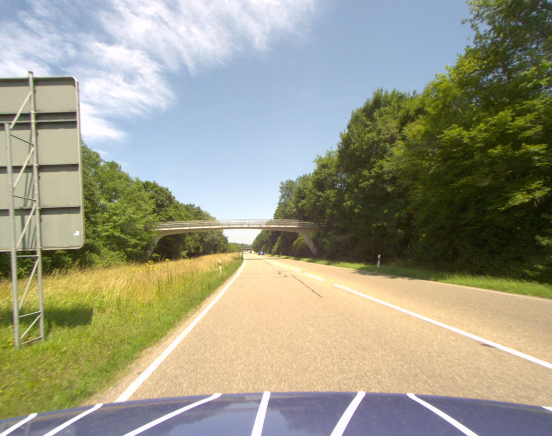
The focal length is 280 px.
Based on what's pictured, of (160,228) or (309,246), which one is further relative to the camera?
(309,246)

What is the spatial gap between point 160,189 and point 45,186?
4927 centimetres

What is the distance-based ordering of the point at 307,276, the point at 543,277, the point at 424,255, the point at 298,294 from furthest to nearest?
the point at 424,255
the point at 307,276
the point at 543,277
the point at 298,294

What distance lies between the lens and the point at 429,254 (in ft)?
68.9

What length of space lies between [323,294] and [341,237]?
29.3 m

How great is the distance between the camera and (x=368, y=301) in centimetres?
832

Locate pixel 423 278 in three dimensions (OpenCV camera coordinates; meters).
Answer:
(7.32, 3.05, 13.84)

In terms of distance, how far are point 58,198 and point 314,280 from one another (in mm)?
11855

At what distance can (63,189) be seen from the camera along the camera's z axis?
16.6 feet

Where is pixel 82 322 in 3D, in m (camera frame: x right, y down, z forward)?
(-4.42, 2.37, 6.03)

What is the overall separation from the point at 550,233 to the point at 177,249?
56523 millimetres

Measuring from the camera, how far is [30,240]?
492 cm

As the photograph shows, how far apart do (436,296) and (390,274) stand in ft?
24.7

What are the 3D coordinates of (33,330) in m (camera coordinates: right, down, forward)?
(-5.20, 2.41, 5.61)

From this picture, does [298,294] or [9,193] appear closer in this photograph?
[9,193]

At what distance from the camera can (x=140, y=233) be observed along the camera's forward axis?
1427 inches

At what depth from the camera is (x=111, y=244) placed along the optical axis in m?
33.5

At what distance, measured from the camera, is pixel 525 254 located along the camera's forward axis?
13737 mm

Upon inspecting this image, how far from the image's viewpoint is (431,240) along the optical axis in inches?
762

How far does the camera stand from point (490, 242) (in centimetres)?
1506

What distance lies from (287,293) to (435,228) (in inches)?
531

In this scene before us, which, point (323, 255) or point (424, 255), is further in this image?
point (323, 255)

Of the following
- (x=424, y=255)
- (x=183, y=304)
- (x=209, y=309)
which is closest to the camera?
(x=209, y=309)
